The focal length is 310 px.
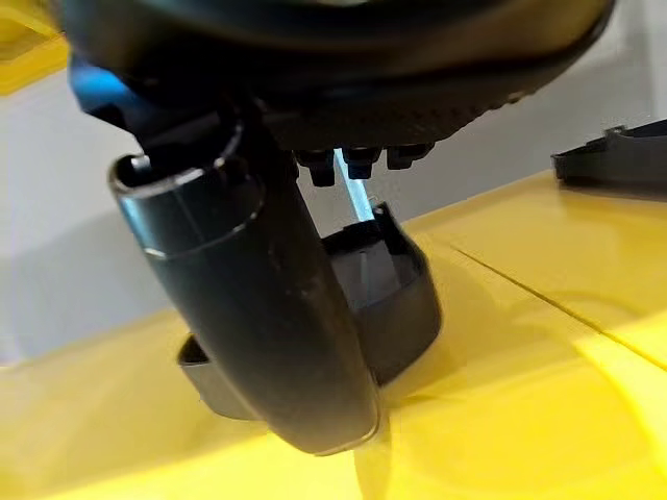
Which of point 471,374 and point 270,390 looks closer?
point 270,390

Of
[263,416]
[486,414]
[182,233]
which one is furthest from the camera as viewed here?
[486,414]

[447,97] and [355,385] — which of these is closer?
[447,97]

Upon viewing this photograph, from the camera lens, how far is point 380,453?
107 millimetres

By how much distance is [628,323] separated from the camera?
4.71 inches

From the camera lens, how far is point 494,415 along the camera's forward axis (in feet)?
0.344

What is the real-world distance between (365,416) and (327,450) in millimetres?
14

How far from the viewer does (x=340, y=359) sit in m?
0.073

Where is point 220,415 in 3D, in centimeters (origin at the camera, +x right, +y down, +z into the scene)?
(-5.6, 7.7, 15.7)

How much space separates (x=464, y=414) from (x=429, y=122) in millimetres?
96

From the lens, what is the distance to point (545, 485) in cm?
8.3

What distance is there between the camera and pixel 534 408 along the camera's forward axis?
102mm

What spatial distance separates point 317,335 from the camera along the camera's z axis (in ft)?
0.221

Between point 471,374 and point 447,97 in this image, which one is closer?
point 447,97

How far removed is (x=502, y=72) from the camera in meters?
0.049

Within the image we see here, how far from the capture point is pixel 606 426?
0.296ft

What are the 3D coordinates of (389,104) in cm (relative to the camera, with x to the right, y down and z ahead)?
(1.0, -2.8, 5.7)

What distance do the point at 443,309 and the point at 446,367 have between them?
0.047 m

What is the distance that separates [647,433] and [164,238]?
12.9cm

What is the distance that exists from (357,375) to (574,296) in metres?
0.126

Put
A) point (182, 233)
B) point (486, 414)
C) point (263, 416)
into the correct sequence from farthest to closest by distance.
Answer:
point (486, 414) > point (263, 416) > point (182, 233)

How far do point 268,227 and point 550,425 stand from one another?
0.342ft

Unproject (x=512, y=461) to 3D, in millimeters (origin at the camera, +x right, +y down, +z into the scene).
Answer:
(52, 58, 91)
